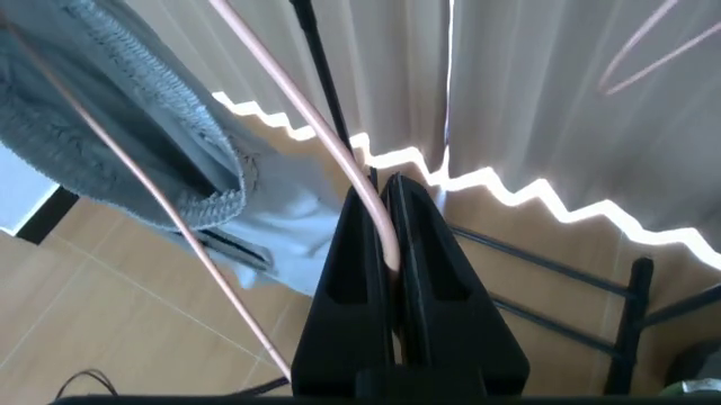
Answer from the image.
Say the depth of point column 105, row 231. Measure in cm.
About 133.0 cm.

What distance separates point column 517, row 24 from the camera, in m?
That's 0.649 m.

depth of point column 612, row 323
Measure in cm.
The camera is 89.4 cm from point column 612, row 323.

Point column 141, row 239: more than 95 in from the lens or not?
nope

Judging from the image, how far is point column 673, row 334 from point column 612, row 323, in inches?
~4.9 in

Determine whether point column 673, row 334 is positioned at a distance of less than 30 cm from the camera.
nope

